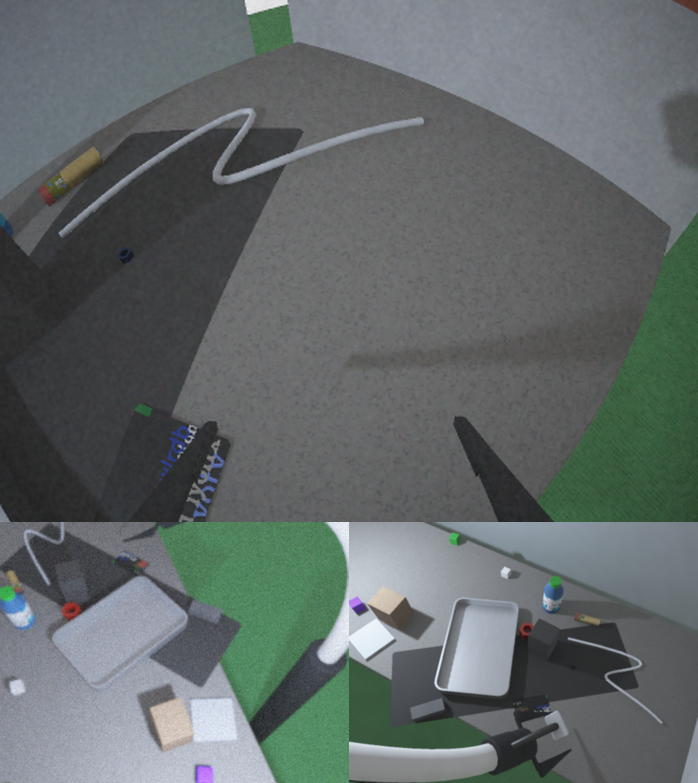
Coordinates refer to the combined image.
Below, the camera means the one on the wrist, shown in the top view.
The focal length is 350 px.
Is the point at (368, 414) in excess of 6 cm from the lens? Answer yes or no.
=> yes
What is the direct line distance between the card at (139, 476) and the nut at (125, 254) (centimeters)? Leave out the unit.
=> 14.2
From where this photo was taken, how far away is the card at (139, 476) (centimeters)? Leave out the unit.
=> 11.9
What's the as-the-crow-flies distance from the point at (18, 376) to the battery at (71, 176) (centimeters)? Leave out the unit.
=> 19.2
